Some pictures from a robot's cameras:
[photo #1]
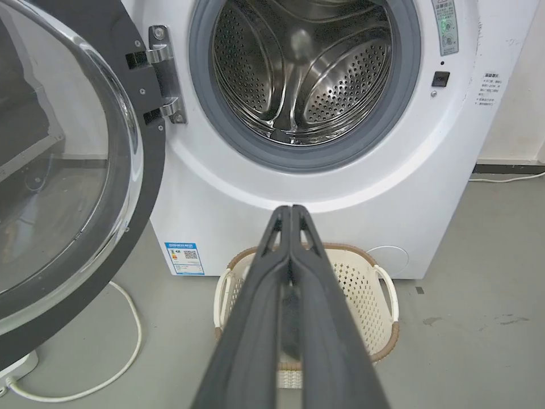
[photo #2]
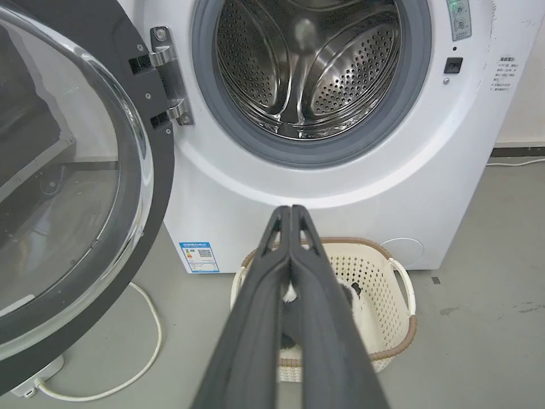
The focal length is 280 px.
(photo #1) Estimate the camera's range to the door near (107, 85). 0.264 m
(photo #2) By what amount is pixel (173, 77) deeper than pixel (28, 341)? 0.164 m
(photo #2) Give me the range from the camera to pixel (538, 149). 0.926 m
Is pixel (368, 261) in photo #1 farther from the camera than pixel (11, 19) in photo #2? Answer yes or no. yes
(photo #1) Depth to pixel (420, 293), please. 0.637 m
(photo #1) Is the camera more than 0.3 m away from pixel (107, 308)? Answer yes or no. yes
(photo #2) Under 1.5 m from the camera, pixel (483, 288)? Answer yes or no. yes
